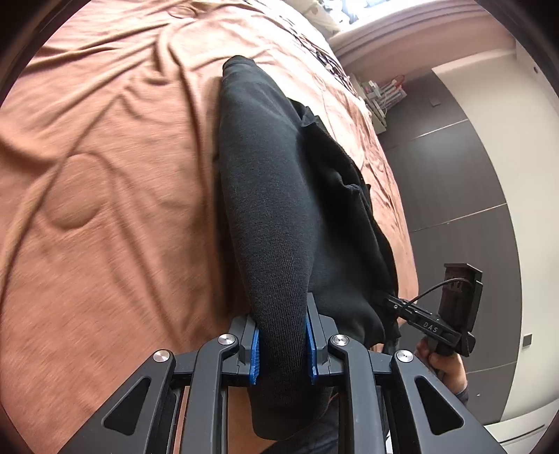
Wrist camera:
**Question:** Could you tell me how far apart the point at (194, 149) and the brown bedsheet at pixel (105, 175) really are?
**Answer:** In the real scene, the point at (194, 149) and the brown bedsheet at pixel (105, 175) are separated by 7.2 cm, point to point.

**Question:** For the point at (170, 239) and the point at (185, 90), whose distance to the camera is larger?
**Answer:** Of the point at (170, 239) and the point at (185, 90), the one sitting further away is the point at (185, 90).

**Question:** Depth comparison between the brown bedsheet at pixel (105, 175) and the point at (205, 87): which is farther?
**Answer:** Of the brown bedsheet at pixel (105, 175) and the point at (205, 87), the one with the larger depth is the point at (205, 87).

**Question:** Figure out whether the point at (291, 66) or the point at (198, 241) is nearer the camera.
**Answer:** Depth-wise, of the point at (198, 241) and the point at (291, 66), the nearer is the point at (198, 241).

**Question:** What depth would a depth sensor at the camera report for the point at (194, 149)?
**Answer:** From the viewpoint of this photo, the point at (194, 149) is 14.5 cm away.

